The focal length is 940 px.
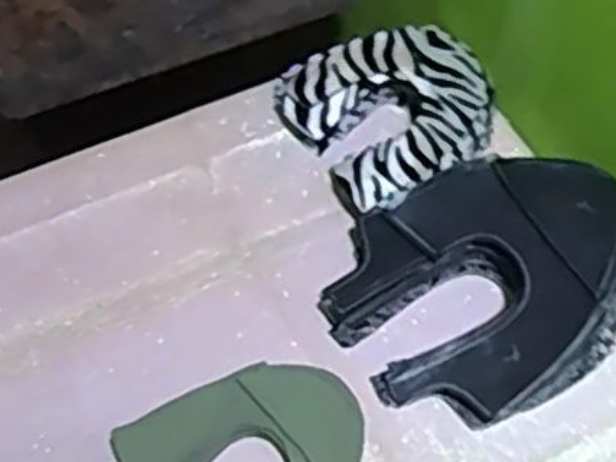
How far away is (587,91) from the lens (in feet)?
2.587

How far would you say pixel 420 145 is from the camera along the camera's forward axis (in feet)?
2.662

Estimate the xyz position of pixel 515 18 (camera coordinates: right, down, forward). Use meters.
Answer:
(0.185, -0.190, 0.848)

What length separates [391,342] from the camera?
2.568 ft

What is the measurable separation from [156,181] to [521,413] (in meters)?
0.370

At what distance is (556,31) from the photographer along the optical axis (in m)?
0.797

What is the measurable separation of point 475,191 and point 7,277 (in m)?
0.394

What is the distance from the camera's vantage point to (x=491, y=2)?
88.1cm

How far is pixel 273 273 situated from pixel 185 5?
339mm

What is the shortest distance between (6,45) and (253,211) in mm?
325

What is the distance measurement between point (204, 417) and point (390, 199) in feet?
0.795

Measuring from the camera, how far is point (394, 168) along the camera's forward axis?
0.800 meters

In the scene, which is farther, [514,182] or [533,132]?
[533,132]

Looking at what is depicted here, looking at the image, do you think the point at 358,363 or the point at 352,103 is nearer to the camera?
the point at 358,363

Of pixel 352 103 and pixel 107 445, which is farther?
pixel 352 103

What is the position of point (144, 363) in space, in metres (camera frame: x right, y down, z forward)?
(-0.132, 0.107, 0.748)

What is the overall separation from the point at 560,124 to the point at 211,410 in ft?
1.302

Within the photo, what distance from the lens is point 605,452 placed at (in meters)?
0.737

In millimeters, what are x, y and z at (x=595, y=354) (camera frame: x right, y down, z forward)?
(232, 100, 764)

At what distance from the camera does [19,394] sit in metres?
0.726

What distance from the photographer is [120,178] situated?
83.3 centimetres
